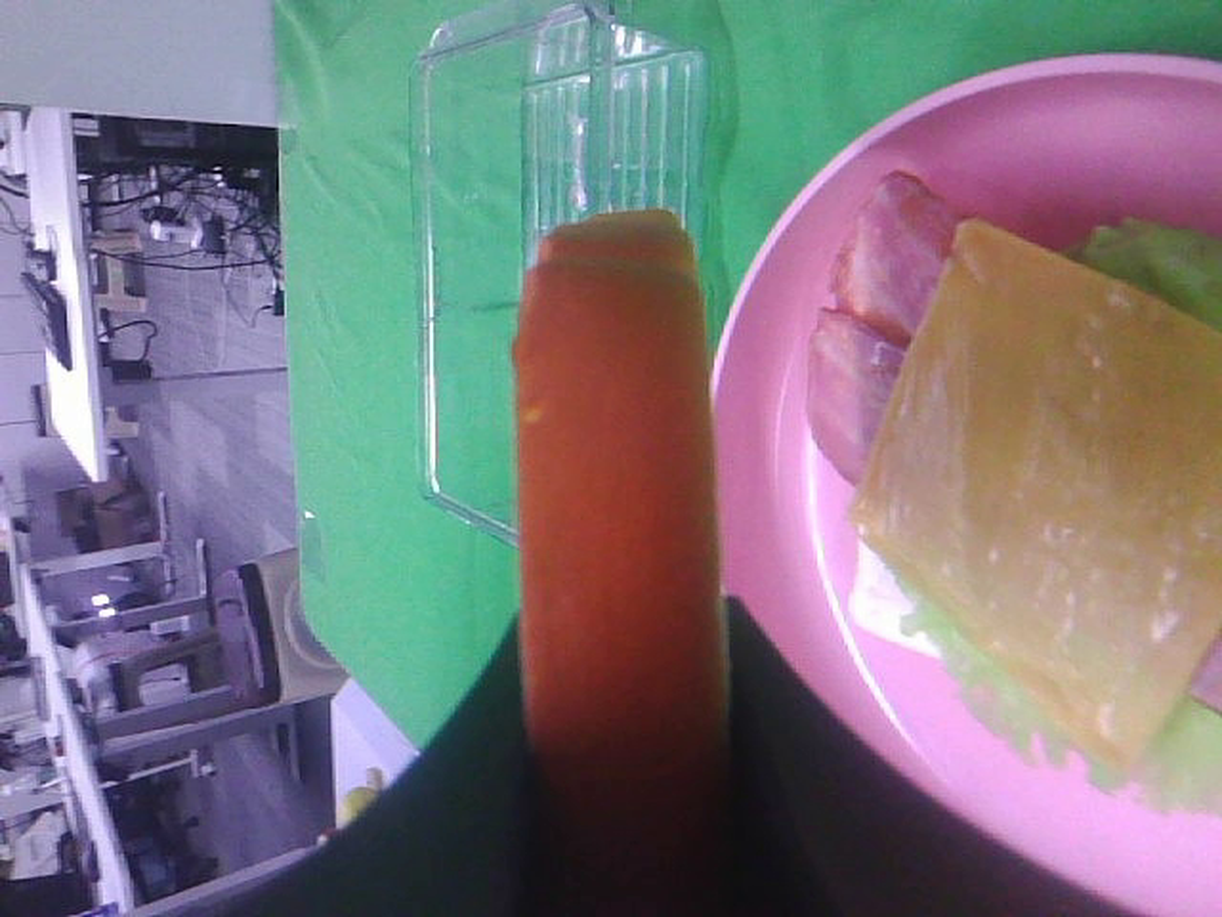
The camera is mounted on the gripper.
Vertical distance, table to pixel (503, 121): 0.0 cm
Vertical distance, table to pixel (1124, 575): 3.0 cm
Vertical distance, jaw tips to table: 15.8 cm
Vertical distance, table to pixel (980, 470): 3.1 cm
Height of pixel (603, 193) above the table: 0.0 cm
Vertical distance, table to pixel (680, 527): 17.3 cm
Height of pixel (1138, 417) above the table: 3.2 cm
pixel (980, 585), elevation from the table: 2.6 cm
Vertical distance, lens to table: 22.4 cm
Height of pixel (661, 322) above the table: 17.0 cm
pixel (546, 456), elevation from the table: 18.1 cm
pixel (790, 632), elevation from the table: 2.1 cm
